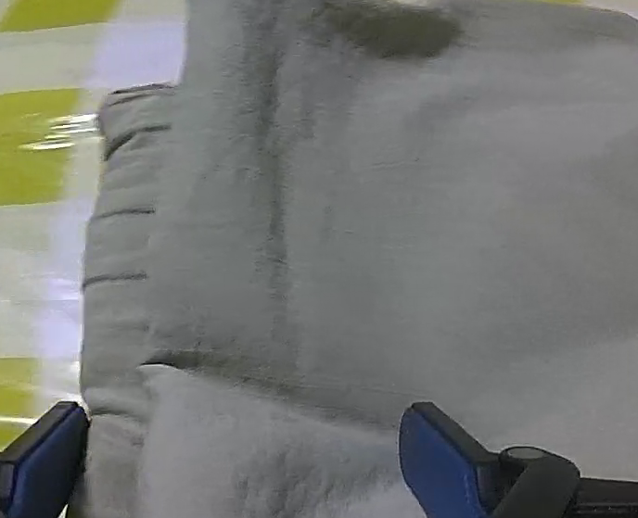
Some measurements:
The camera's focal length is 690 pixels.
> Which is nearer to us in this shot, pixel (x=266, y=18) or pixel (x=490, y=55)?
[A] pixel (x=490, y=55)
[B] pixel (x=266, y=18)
B
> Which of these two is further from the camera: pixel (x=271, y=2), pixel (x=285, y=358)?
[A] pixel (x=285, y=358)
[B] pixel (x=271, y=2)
B
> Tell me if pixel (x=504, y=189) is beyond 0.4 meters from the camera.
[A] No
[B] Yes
A
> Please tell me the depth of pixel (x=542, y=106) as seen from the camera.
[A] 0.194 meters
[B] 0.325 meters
A
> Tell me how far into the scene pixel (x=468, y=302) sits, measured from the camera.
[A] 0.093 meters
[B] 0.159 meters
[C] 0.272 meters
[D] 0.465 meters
B
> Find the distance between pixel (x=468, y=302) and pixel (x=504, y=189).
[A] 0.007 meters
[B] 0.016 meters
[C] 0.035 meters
C
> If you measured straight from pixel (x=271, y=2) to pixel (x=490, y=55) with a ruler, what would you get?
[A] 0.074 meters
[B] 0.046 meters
A
